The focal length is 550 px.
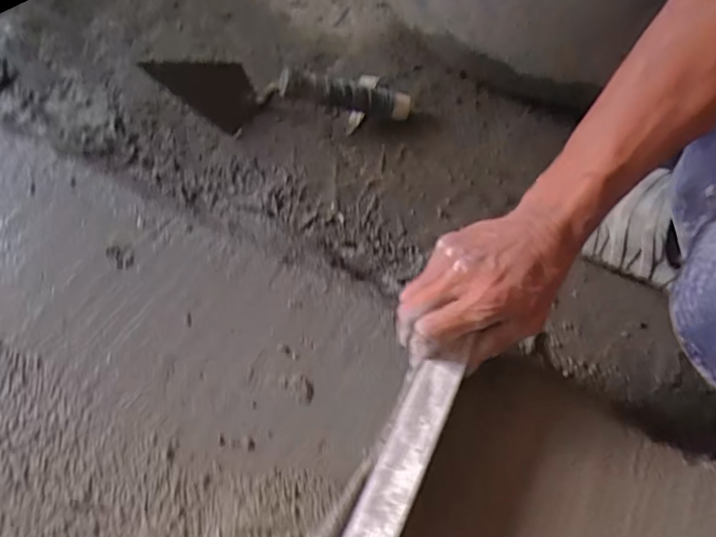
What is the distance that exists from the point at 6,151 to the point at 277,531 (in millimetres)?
402

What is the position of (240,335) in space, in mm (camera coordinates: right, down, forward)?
(-89, 51, 418)

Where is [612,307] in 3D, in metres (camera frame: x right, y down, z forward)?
(0.245, 0.037, 0.530)

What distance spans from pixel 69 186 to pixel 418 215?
0.323m

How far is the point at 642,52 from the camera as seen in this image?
0.349 m

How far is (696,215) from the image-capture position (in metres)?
0.464

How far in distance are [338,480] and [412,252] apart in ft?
0.789

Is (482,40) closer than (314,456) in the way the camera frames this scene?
No

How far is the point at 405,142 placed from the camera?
1.978 feet

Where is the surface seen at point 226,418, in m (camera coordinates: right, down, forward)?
(-0.093, 0.106, 0.392)

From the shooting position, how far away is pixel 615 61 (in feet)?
1.743

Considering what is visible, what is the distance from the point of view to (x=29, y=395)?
1.283 ft

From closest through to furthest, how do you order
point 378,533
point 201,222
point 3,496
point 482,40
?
point 378,533 < point 3,496 < point 201,222 < point 482,40

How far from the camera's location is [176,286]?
436mm

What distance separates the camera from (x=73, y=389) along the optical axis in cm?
39.4

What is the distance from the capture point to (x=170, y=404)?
39.5 centimetres

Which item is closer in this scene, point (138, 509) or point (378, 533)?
point (378, 533)

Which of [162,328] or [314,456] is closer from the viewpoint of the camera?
[314,456]

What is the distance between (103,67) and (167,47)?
0.077m

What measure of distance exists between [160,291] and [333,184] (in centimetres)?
21.2

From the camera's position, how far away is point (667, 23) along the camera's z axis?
33.4 cm

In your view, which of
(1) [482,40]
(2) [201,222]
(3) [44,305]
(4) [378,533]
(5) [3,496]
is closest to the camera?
(4) [378,533]

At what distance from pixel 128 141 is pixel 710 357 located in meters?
0.564
